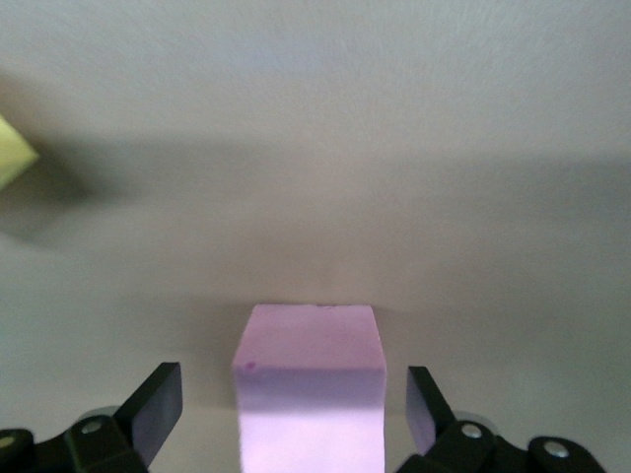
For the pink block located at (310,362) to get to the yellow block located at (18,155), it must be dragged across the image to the left.
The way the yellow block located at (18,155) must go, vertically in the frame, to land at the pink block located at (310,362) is down.
